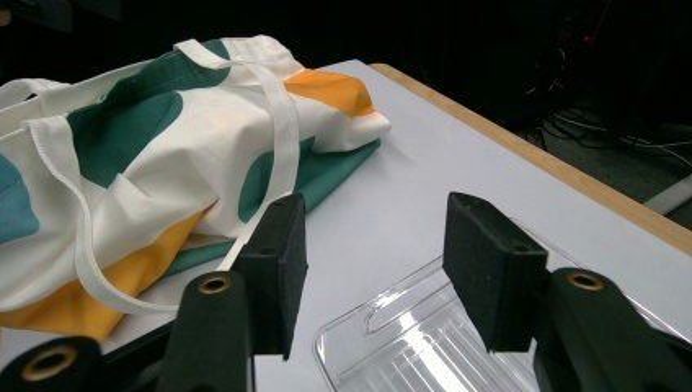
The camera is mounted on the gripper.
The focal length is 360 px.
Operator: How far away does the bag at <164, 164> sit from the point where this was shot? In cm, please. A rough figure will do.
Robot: ~26 centimeters
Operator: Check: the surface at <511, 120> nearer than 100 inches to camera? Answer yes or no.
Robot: Yes
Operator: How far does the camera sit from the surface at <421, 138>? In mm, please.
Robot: ~451 millimeters
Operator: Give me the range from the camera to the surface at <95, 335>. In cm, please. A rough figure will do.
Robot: ~25 centimeters
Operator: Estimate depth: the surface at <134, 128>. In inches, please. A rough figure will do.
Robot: ~11 inches
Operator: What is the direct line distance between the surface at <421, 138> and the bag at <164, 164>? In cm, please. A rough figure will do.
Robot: ~30 centimeters
